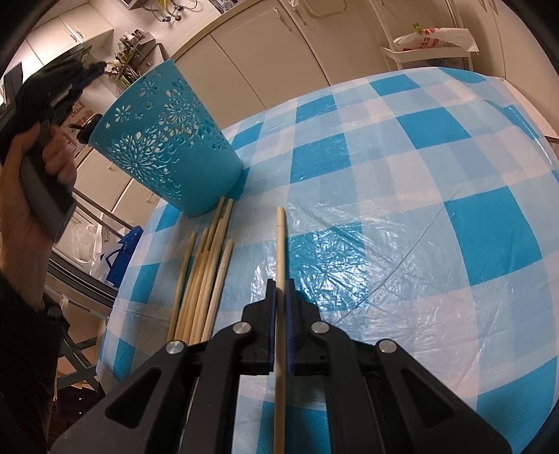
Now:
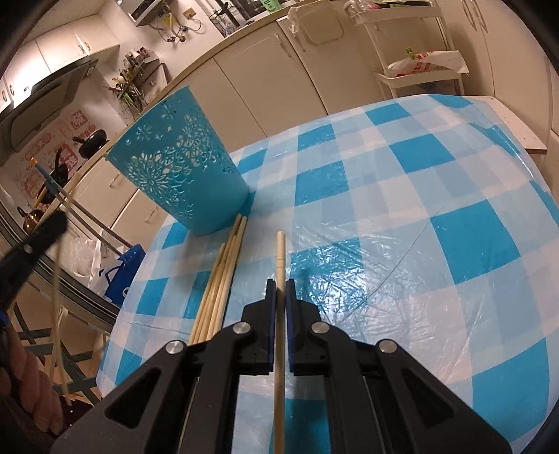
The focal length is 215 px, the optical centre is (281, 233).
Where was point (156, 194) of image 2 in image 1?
[141, 176]
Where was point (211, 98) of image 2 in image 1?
[210, 74]
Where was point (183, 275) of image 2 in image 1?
[174, 259]
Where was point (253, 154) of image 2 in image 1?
[249, 128]
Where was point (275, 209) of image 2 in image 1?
[269, 186]
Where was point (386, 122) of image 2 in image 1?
[393, 93]
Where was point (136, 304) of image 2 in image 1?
[130, 291]
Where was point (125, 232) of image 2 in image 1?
[126, 213]
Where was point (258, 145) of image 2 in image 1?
[254, 118]
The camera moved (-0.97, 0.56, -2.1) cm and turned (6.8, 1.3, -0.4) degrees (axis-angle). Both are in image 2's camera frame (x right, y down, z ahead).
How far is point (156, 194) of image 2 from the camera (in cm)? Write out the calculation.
Same point in image 1: (141, 176)
Lens distortion: too large to triangulate
Estimated depth ≈ 20.7 cm
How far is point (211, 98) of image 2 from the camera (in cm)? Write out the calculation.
Same point in image 1: (210, 74)
Lens distortion: too large to triangulate
Estimated depth ≈ 96.9 cm
